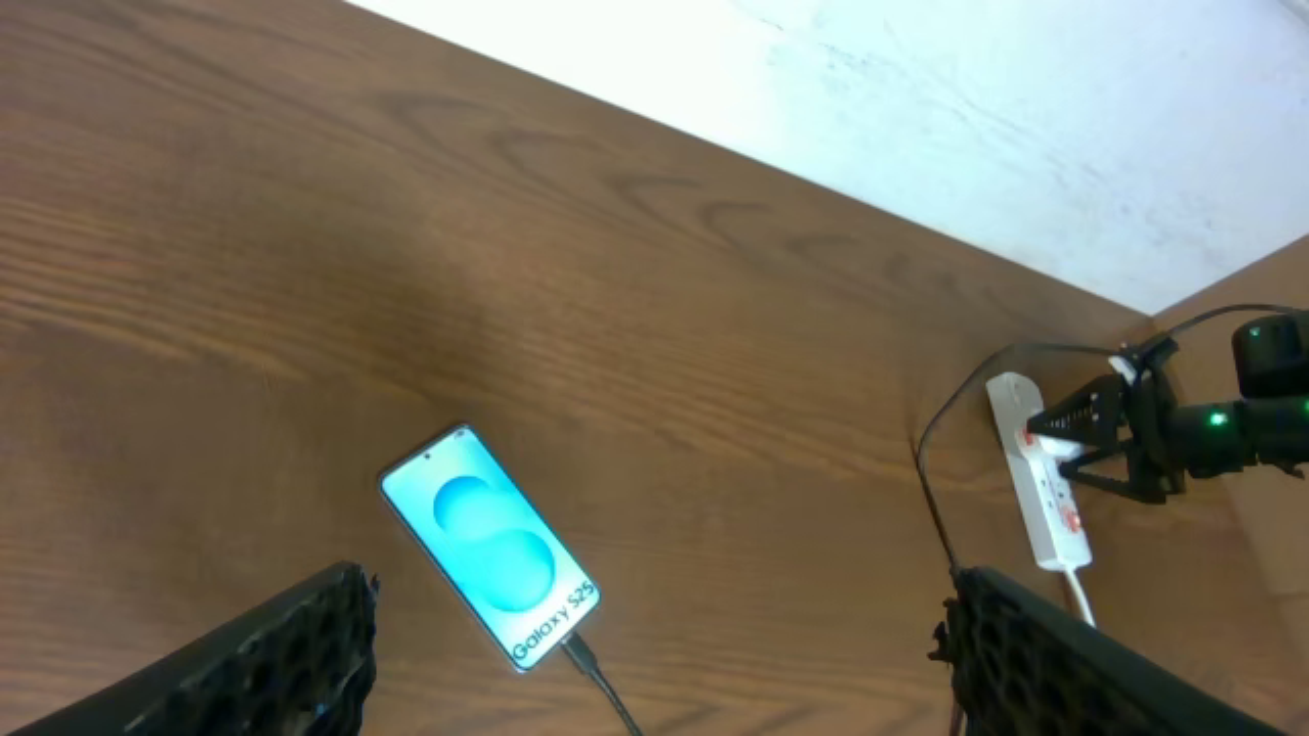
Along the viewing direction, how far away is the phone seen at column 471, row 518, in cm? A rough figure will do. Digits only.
41
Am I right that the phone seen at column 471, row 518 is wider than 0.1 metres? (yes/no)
no
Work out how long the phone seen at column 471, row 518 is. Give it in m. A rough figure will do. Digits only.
0.14
